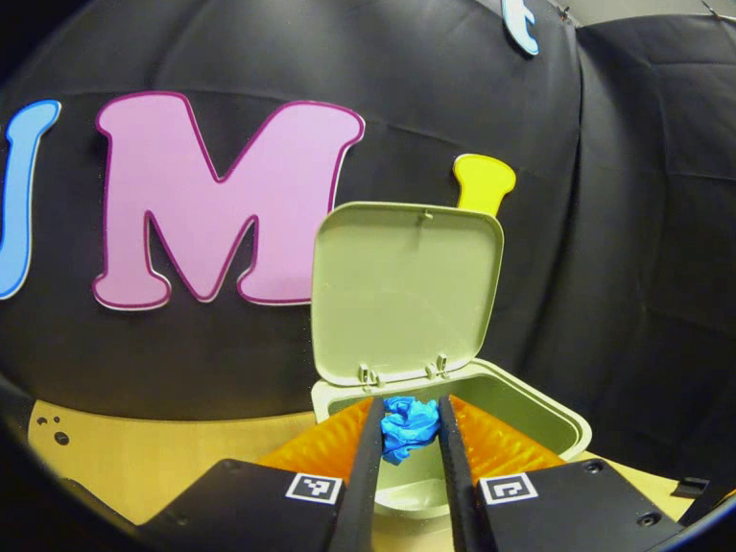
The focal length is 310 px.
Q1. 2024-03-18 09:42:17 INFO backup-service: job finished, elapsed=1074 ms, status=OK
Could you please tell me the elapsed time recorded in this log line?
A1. The recorded elapsed time was 1074 ms.

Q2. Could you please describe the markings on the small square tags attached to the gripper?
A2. Black and white, marker-like patterns

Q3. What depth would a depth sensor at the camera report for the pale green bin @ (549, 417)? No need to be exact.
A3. It's about 23cm away.

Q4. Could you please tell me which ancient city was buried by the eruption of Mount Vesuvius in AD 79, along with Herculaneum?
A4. Pompeii was buried by the eruption along with Herculaneum.

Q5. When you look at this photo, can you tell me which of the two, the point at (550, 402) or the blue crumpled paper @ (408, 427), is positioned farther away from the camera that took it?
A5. The point at (550, 402) sits farther back.

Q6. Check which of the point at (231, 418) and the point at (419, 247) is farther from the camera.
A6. The point at (231, 418) is more distant.

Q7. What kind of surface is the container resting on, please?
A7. A light yellowish-brown tabletop

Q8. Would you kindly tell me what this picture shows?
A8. A gripper with orange fingers holds a crumpled blue item over an open pale green container, with colourful letter cutouts on black fabric behind.

